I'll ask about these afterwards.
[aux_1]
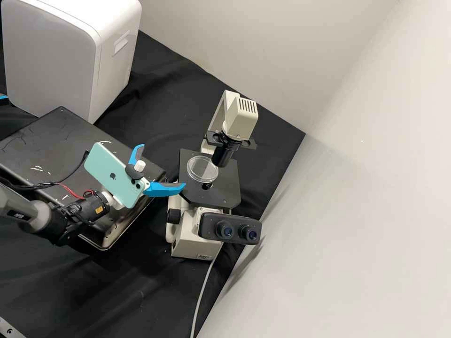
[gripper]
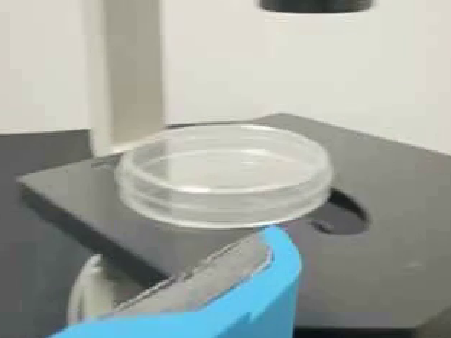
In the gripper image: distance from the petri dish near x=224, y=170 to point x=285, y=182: 1.7 inches
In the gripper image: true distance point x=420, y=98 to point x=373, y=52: 3.7 inches
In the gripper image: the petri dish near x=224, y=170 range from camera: 11.3 inches
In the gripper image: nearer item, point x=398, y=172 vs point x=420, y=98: point x=398, y=172
